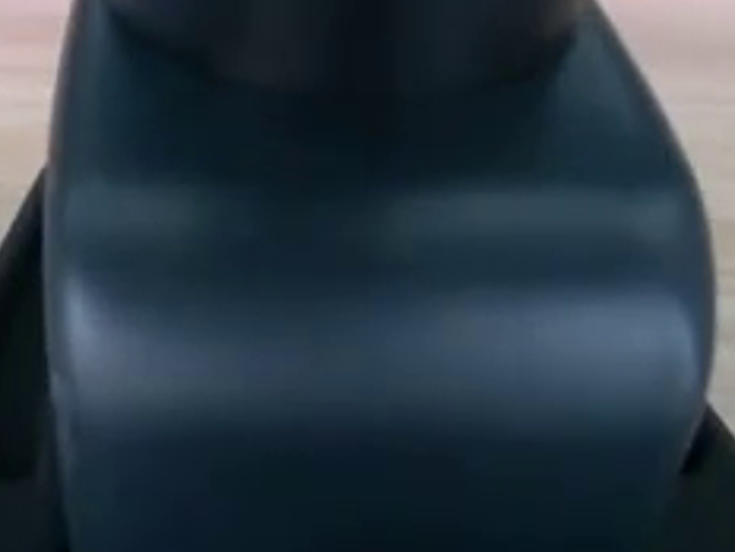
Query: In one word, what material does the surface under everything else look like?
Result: Wood
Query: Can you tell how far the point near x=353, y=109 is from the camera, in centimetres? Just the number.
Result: 6.3
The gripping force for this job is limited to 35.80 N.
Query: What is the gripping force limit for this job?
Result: The gripping force limit is 35.80 N.
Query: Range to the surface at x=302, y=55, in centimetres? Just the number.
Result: 6.2
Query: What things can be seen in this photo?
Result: A large, smooth, dark blue-black rounded object, black parts at the left and right edges, and a pale wood-like surface are in view.
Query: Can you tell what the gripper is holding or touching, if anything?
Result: No, the photo does not clearly show the gripper holding or touching anything.
